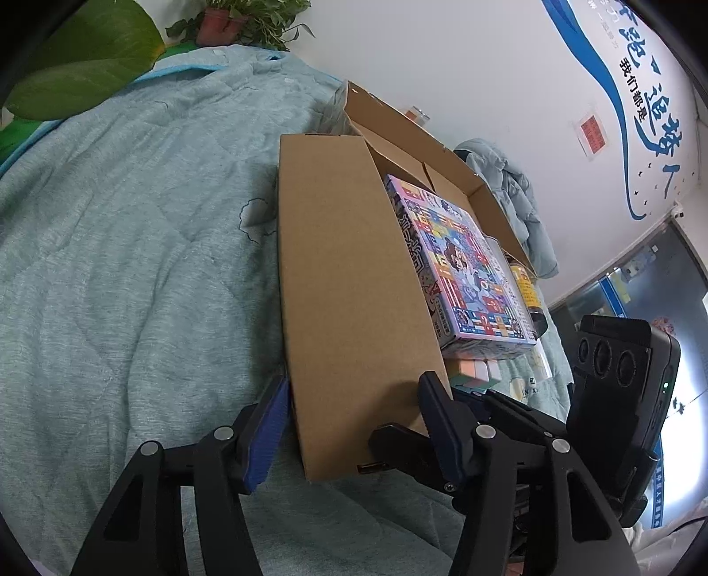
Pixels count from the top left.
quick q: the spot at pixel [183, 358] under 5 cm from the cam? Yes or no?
no
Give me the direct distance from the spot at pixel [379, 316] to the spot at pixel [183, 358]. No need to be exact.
10 cm
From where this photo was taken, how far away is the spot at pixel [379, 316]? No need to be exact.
13 cm
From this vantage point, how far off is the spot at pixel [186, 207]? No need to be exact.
17 cm
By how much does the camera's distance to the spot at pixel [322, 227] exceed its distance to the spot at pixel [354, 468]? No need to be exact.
5 cm
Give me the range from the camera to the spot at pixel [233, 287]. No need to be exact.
16 cm
